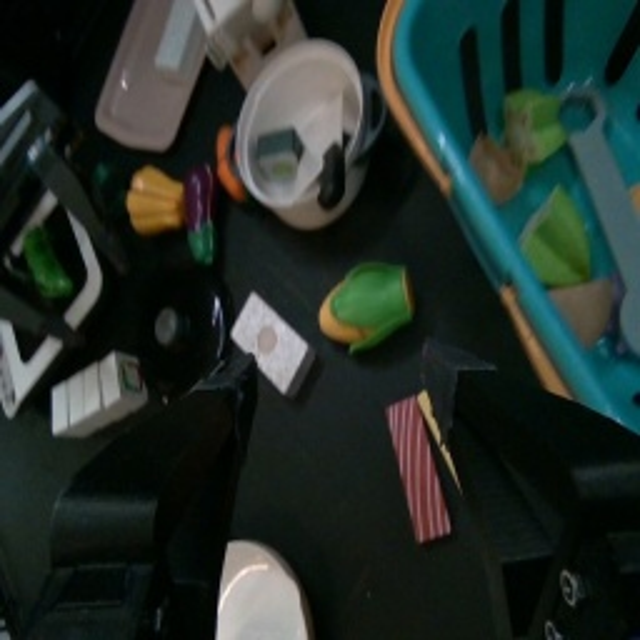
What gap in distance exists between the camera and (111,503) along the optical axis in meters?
0.071

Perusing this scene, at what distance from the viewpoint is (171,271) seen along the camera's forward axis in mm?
466

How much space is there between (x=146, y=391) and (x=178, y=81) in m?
0.325

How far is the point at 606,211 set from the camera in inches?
10.74

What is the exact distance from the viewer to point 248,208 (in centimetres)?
44.6

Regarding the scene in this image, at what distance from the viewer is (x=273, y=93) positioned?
1.302 feet

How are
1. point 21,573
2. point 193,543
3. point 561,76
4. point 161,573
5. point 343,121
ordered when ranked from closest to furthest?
point 161,573, point 193,543, point 561,76, point 343,121, point 21,573

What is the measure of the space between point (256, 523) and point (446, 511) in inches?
6.64

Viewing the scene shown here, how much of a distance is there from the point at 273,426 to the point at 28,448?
0.375 meters

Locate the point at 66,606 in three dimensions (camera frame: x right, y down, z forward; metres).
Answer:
(-0.043, 0.037, 0.066)

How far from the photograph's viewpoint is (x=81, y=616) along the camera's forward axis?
65mm

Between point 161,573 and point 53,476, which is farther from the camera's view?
point 53,476

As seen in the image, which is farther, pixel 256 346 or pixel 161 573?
pixel 256 346

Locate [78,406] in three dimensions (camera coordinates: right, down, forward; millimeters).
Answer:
(-268, 71, 433)

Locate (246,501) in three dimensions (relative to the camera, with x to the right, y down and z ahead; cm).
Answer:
(-6.8, 12.6, 36.5)

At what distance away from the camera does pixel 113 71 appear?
1.949ft

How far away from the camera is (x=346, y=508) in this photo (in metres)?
0.325

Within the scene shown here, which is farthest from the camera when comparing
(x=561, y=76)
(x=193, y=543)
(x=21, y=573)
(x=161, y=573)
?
(x=21, y=573)

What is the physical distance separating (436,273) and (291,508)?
0.199 meters

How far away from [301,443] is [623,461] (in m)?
0.299

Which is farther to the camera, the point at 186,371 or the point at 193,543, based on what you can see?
the point at 186,371

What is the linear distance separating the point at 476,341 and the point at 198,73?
44.7cm

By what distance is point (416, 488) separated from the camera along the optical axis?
29.8cm
